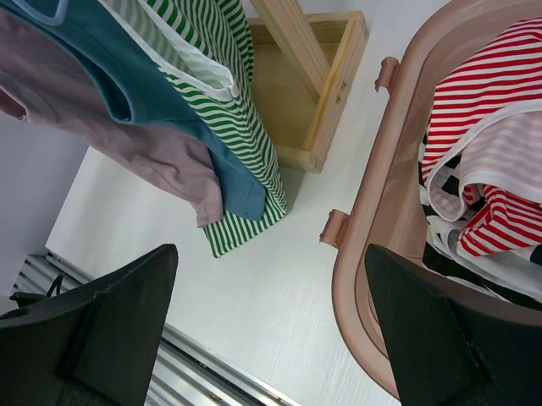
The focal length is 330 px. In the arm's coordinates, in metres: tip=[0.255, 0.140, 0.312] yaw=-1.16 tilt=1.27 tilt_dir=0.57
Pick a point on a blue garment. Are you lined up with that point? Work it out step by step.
Blue garment: at (140, 96)
Spot straight below the gripper: (385, 299)
Gap right in the image ≈ -0.181 m
Gap up in the image ≈ 0.191 m
Image right, in the arm's axes = (cos(yaw), sin(yaw)) = (cos(-1.16), sin(-1.16)) = (0.399, -0.917)
Image up, in the arm's axes = (-sin(yaw), cos(yaw)) = (0.917, 0.399)
Move = gap right × image right + gap up × image up = -0.181 × (0.399, -0.917) + 0.191 × (0.917, 0.399) = (0.103, 0.242) m
New position = tip + move = (0.255, 0.140) + (0.103, 0.242) = (0.358, 0.382) m
Length of the move = √(0.103² + 0.242²) = 0.263 m
Lined up (within 0.02 m)? 0.263 ≥ 0.02, so no
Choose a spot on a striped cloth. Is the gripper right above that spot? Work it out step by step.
Striped cloth: at (488, 101)
Spot straight below the gripper: (385, 299)
Gap right in the image ≈ 0.133 m
Gap up in the image ≈ 0.167 m
Image right, in the arm's axes = (cos(yaw), sin(yaw)) = (cos(-1.16), sin(-1.16)) = (0.399, -0.917)
Image up, in the arm's axes = (-sin(yaw), cos(yaw)) = (0.917, 0.399)
Move = gap right × image right + gap up × image up = 0.133 × (0.399, -0.917) + 0.167 × (0.917, 0.399) = (0.206, -0.055) m
New position = tip + move = (0.255, 0.140) + (0.206, -0.055) = (0.461, 0.085) m
Length of the move = √(0.206² + (-0.055)²) = 0.213 m
Lined up (within 0.02 m)? 0.213 ≥ 0.02, so no
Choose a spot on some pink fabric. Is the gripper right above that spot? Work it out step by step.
Pink fabric: at (172, 154)
Spot straight below the gripper: (385, 299)
Gap right in the image ≈ -0.279 m
Gap up in the image ≈ 0.223 m
Image right, in the arm's axes = (cos(yaw), sin(yaw)) = (cos(-1.16), sin(-1.16)) = (0.399, -0.917)
Image up, in the arm's axes = (-sin(yaw), cos(yaw)) = (0.917, 0.399)
Move = gap right × image right + gap up × image up = -0.279 × (0.399, -0.917) + 0.223 × (0.917, 0.399) = (0.093, 0.345) m
New position = tip + move = (0.255, 0.140) + (0.093, 0.345) = (0.348, 0.485) m
Length of the move = √(0.093² + 0.345²) = 0.357 m
Lined up (within 0.02 m)? 0.357 ≥ 0.02, so no
